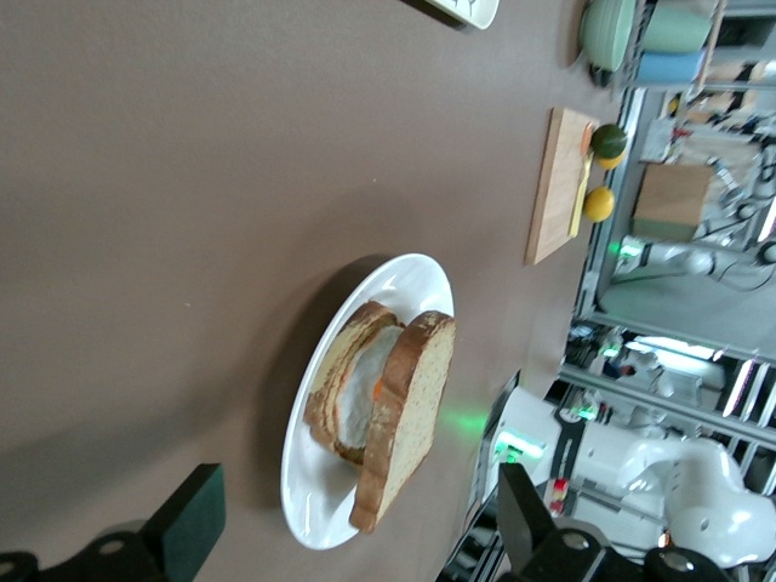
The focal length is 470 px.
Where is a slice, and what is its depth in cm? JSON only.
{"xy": [400, 437], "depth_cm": 30.6}
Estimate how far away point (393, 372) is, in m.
0.29
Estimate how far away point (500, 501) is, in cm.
14.4
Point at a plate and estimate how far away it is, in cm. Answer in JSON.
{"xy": [410, 284], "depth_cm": 35.9}
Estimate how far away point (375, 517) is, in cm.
30.8
